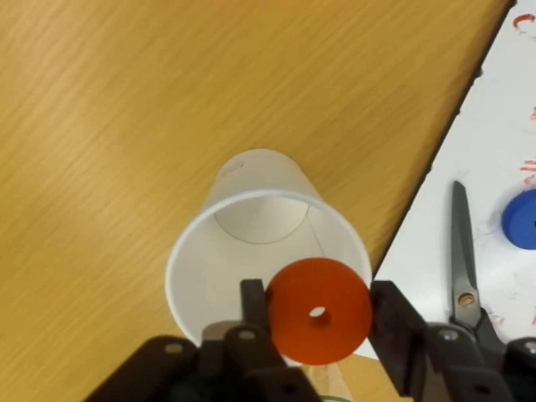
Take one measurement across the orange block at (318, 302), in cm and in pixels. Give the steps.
Real size ~ 3.6 cm
Opposite edges: (312, 258), (327, 363)
Apparent size = sqrt((327 - 312)**2 + (363 - 258)**2) = 106 px
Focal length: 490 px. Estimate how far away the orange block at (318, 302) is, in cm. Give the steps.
Distance = focal length * real size / apparent size = 490 * 3.6 / 106 = 16.6 cm
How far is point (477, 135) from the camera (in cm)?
27.9
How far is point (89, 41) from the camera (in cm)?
26.7
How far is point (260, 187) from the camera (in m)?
0.190
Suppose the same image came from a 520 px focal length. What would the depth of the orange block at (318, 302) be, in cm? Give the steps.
Distance = focal length * real size / apparent size = 520 * 3.6 / 106 = 17.7 cm
